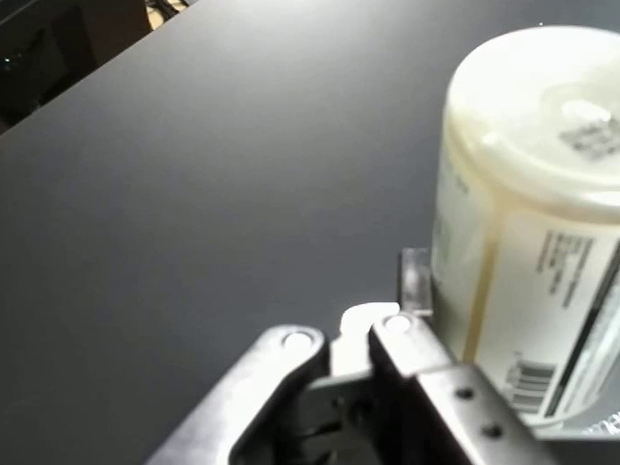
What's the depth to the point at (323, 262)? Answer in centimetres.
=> 39.6 cm.
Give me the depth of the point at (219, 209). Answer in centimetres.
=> 41.1 cm.
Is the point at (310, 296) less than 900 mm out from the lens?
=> Yep.
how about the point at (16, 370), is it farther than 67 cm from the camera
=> Nope.
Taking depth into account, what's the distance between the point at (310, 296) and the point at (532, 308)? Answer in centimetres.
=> 27.0 cm.
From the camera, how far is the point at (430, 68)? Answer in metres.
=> 0.479 m.
